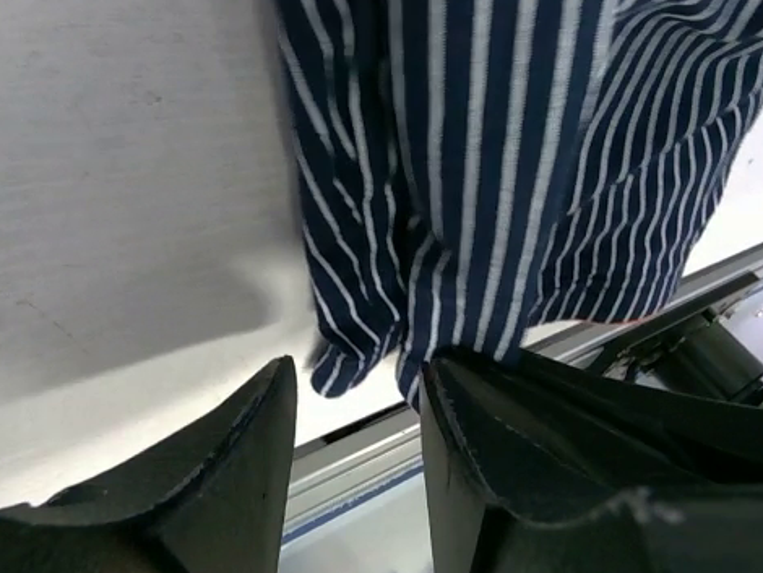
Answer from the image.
What distance separates the striped fabric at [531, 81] from the camera? No need to be exact.
Answer: About 10 cm from the camera.
Does the striped fabric appear on the left or right relative to the tool tip?
Answer: Hmm, right.
